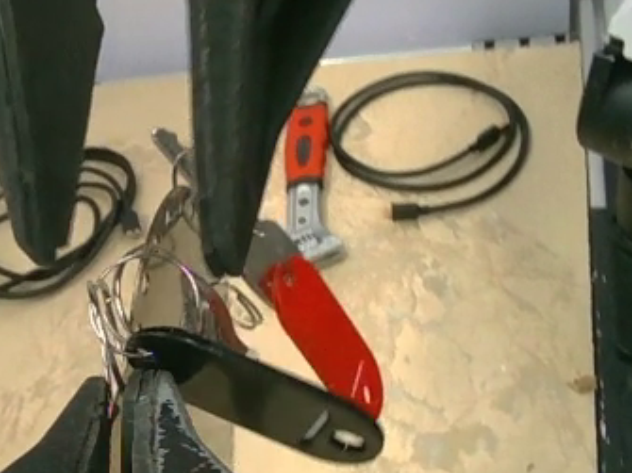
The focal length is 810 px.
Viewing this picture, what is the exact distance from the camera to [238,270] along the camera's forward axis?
0.418 ft

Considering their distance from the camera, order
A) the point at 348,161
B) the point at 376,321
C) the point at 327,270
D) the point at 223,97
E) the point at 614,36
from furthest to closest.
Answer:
the point at 348,161
the point at 327,270
the point at 376,321
the point at 614,36
the point at 223,97

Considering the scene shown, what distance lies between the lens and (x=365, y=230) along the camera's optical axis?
0.626 metres

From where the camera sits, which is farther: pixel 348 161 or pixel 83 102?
pixel 348 161

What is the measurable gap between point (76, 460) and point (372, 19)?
2.512ft

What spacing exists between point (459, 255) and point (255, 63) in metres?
0.486

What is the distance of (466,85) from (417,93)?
0.041 meters

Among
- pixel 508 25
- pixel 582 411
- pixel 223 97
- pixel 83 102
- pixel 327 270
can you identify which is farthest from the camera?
pixel 508 25

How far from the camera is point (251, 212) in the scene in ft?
0.411

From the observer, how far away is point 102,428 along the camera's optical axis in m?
0.109

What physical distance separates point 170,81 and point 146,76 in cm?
3.6

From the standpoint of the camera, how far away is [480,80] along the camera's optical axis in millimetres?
719

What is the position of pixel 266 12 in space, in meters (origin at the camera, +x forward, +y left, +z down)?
(0.119, 0.007, -0.033)

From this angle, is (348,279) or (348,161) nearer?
(348,279)

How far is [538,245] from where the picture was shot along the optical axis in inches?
23.11

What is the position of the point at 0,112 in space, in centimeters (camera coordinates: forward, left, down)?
(11.9, 4.9, -1.9)

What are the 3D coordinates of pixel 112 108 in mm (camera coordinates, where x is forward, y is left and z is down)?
(816, 210, -132)

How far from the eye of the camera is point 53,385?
0.570 metres

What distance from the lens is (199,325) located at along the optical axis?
14.8cm

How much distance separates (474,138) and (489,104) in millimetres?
45

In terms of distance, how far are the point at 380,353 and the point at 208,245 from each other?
0.429m

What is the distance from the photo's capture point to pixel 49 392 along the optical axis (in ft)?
1.852

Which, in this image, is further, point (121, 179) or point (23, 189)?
point (121, 179)
